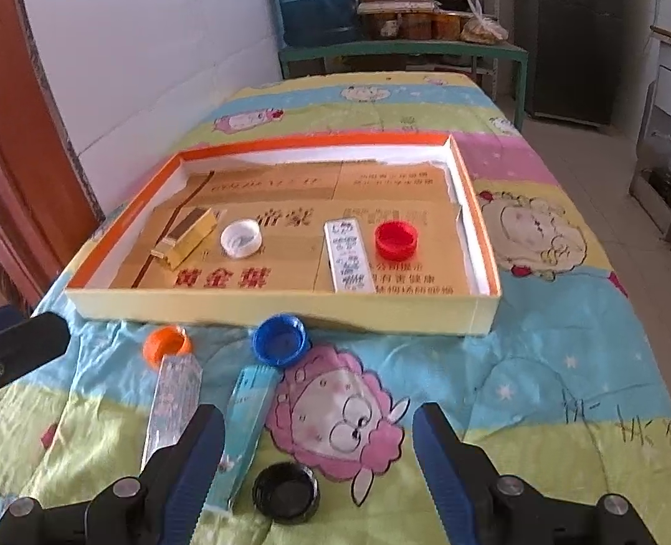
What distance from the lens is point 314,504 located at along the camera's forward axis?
14.3 centimetres

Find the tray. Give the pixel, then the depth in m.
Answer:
(477, 225), 0.251 m

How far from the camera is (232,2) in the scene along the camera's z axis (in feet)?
2.403

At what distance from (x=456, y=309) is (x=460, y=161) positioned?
0.166m

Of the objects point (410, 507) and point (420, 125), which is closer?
point (410, 507)

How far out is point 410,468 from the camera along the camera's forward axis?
0.160 metres

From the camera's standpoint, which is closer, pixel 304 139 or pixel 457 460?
pixel 457 460

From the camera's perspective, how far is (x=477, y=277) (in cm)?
24.4

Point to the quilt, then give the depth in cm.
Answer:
(542, 375), 18.8 cm

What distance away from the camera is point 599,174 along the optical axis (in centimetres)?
142.6

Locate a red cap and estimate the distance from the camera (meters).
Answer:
(395,239), 0.279 meters

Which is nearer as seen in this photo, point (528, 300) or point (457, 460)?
point (457, 460)

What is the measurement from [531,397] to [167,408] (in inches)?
7.65

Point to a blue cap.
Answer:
(280, 339)

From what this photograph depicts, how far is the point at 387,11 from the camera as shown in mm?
1038

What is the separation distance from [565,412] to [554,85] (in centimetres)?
226.4

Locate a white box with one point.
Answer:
(345, 255)

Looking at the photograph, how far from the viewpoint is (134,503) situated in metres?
0.062

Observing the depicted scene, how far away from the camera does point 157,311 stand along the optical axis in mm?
236

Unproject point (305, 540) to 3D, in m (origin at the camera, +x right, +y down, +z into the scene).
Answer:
(-0.012, 0.117, 0.138)

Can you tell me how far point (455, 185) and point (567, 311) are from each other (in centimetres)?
15.7

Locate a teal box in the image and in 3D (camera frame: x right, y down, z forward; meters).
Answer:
(243,423), at (-0.046, 0.074, 0.175)

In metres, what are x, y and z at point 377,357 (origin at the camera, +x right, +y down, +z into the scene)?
(0.024, 0.047, 0.208)
